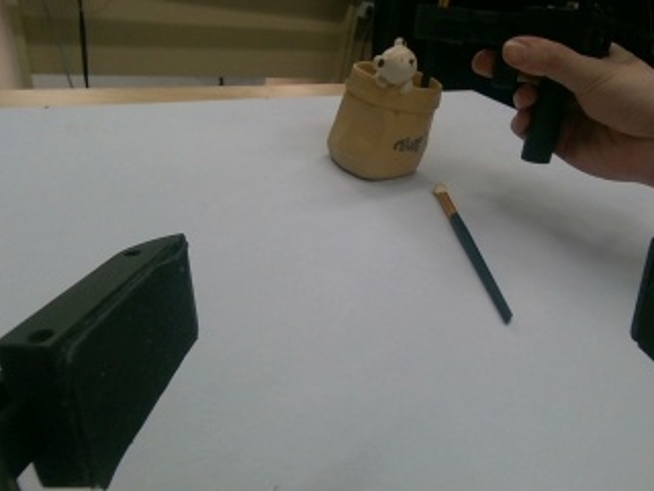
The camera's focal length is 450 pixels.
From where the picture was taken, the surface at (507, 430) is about 18.3 cm away.
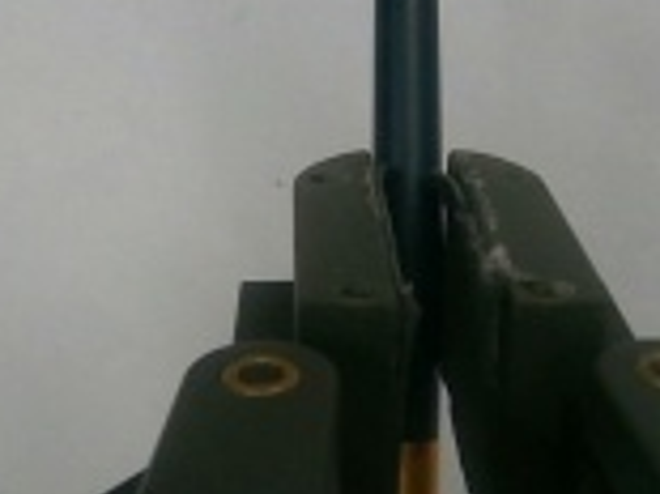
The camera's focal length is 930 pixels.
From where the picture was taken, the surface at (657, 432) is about 6.7 cm away.
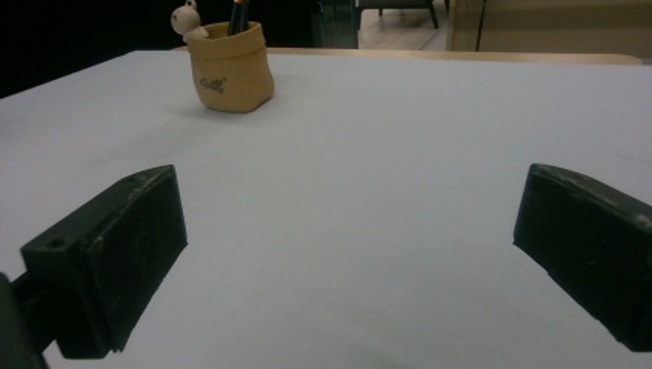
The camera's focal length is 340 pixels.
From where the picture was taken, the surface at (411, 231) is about 18.9 cm away.
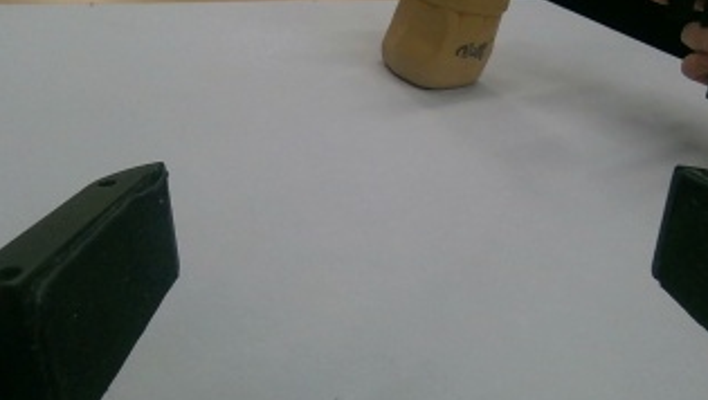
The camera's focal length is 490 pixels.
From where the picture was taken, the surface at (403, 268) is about 20.8 cm away.
